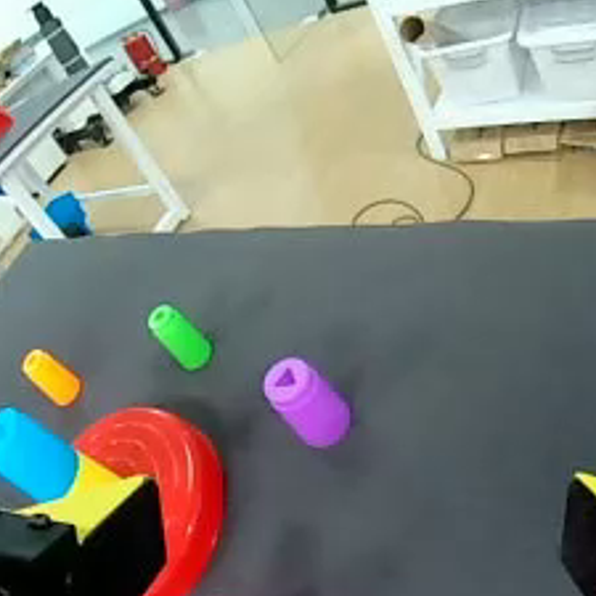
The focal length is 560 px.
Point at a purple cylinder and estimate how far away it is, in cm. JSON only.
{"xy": [298, 388], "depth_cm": 31.4}
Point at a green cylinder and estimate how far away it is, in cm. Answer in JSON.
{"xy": [186, 345], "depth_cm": 41.5}
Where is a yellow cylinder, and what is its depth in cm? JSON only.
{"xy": [46, 372], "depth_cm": 45.4}
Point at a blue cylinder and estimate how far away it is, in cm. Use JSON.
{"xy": [22, 451], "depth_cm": 27.5}
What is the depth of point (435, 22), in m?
1.59
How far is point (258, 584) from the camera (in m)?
0.29
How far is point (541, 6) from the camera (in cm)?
150.2
